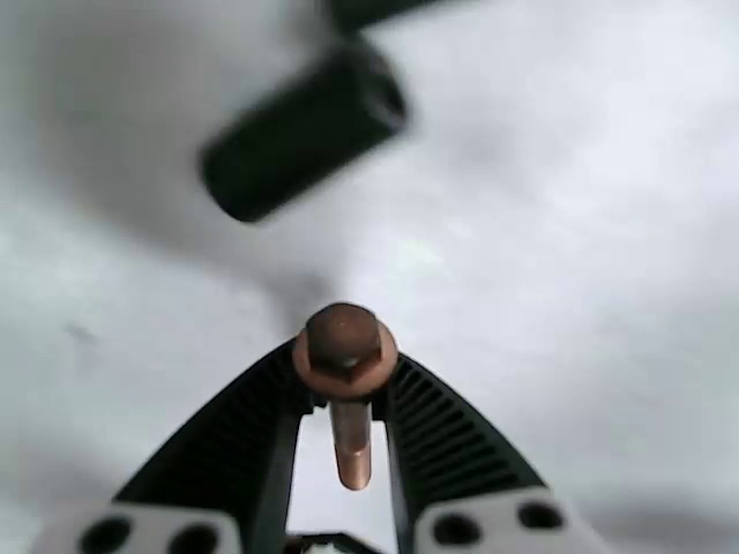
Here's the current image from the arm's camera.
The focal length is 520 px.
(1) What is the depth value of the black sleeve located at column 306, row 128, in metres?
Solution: I'd say 0.097 metres.
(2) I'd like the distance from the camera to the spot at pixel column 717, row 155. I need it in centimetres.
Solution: Maybe 10.3 centimetres.
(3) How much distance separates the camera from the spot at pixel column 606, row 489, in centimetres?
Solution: Maybe 20.0 centimetres.
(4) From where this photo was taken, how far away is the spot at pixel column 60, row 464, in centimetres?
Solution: I'd say 21.0 centimetres.
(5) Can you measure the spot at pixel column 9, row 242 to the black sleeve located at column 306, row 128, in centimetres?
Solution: It comes to 8.5 centimetres.
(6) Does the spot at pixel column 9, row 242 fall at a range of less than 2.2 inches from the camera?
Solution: No
